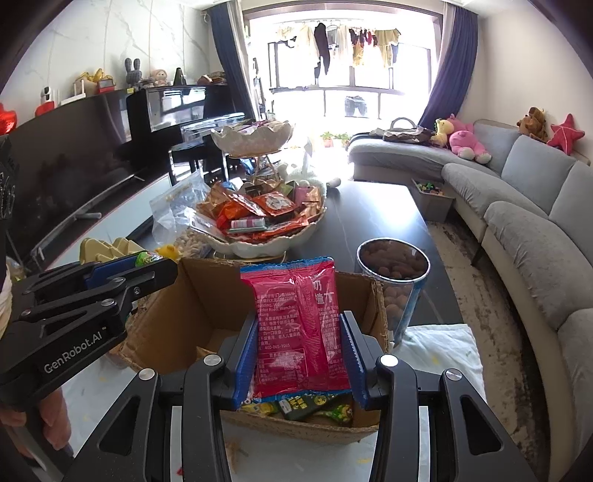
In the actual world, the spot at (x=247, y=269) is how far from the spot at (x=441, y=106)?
106.2 inches
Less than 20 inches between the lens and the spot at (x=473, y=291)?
no
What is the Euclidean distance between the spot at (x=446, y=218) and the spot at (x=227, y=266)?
64.4 inches
